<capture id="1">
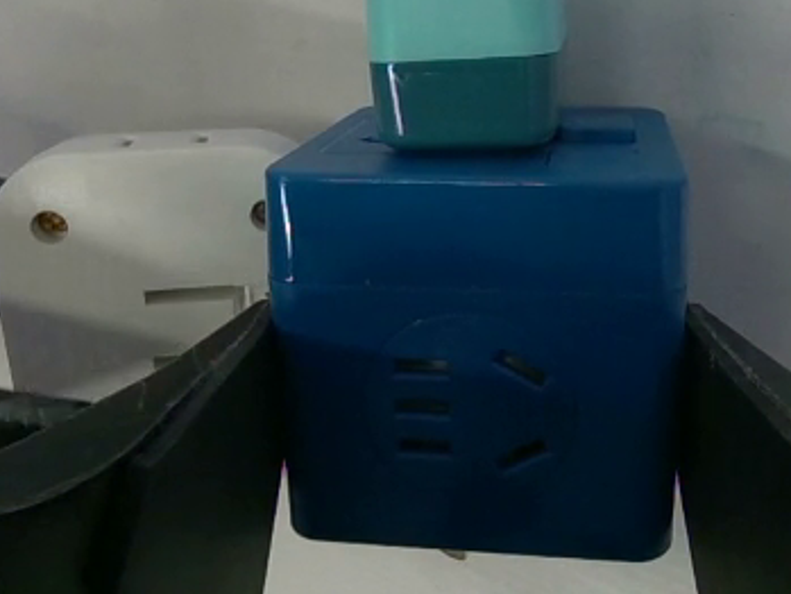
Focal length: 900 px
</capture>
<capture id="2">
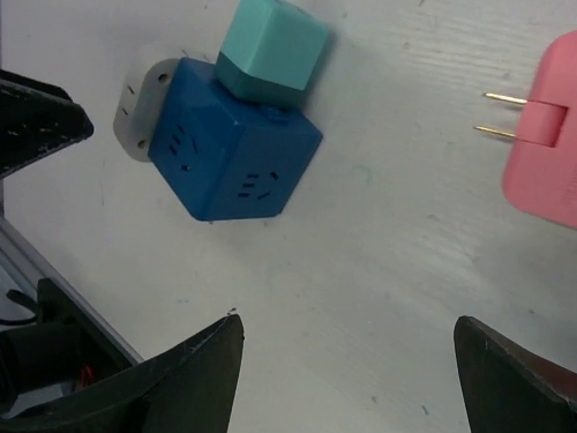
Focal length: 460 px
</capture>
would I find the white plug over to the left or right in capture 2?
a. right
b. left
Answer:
b
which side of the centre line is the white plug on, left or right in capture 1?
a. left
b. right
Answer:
a
